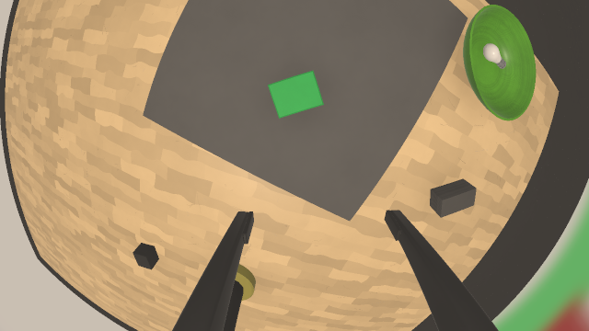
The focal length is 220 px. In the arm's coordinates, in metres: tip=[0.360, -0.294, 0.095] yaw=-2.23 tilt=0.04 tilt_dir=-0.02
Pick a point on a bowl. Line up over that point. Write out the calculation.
Bowl: at (492, 80)
Where the gripper would land: (310, 144)
Offset right in the image ≈ 0.260 m
Offset up in the image ≈ 0.108 m
Image right, in the arm's axes = (cos(yaw), sin(yaw)) = (cos(-2.23), sin(-2.23)) = (-0.612, -0.790)
Image up, in the arm's axes = (-sin(yaw), cos(yaw)) = (0.790, -0.612)
Move = offset right × image right + offset up × image up = 0.260 × (-0.612, -0.790) + 0.108 × (0.790, -0.612) = (-0.074, -0.271) m
New position = tip + move = (0.360, -0.294) + (-0.074, -0.271) = (0.286, -0.565) m
Distance to move = √((-0.074)² + (-0.271)²) = 0.281 m
Lined up before moving (within 0.02 m)? 0.281 ≥ 0.02, so no
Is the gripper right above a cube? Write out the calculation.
Cube: at (145, 256)
Where the gripper would land: (310, 144)
Offset right in the image ≈ -0.274 m
Offset up in the image ≈ -0.186 m
Image right, in the arm's axes = (cos(yaw), sin(yaw)) = (cos(-2.23), sin(-2.23)) = (-0.612, -0.790)
Image up, in the arm's axes = (-sin(yaw), cos(yaw)) = (0.790, -0.612)
Move = offset right × image right + offset up × image up = -0.274 × (-0.612, -0.790) + (-0.186) × (0.790, -0.612) = (0.021, 0.330) m
New position = tip + move = (0.360, -0.294) + (0.021, 0.330) = (0.381, 0.036) m
Distance to move = √(0.021² + 0.330²) = 0.331 m
Lined up (within 0.02 m)? 0.331 ≥ 0.02, so no
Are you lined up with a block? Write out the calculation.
Block: at (295, 94)
Where the gripper would land: (310, 144)
Offset right in the image ≈ -0.017 m
Offset up in the image ≈ 0.060 m
Image right, in the arm's axes = (cos(yaw), sin(yaw)) = (cos(-2.23), sin(-2.23)) = (-0.612, -0.790)
Image up, in the arm's axes = (-sin(yaw), cos(yaw)) = (0.790, -0.612)
Move = offset right × image right + offset up × image up = -0.017 × (-0.612, -0.790) + 0.060 × (0.790, -0.612) = (0.058, -0.023) m
New position = tip + move = (0.360, -0.294) + (0.058, -0.023) = (0.418, -0.317) m
Distance to move = √(0.058² + (-0.023)²) = 0.062 m
Lined up (within 0.02 m)? 0.062 ≥ 0.02, so no
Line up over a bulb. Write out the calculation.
Bulb: at (493, 55)
Where the gripper would land: (310, 144)
Offset right in the image ≈ 0.237 m
Offset up in the image ≈ 0.138 m
Image right, in the arm's axes = (cos(yaw), sin(yaw)) = (cos(-2.23), sin(-2.23)) = (-0.612, -0.790)
Image up, in the arm's axes = (-sin(yaw), cos(yaw)) = (0.790, -0.612)
Move = offset right × image right + offset up × image up = 0.237 × (-0.612, -0.790) + 0.138 × (0.790, -0.612) = (-0.036, -0.272) m
New position = tip + move = (0.360, -0.294) + (-0.036, -0.272) = (0.324, -0.566) m
Distance to move = √((-0.036)² + (-0.272)²) = 0.274 m
Lined up before moving (within 0.02 m)? 0.274 ≥ 0.02, so no
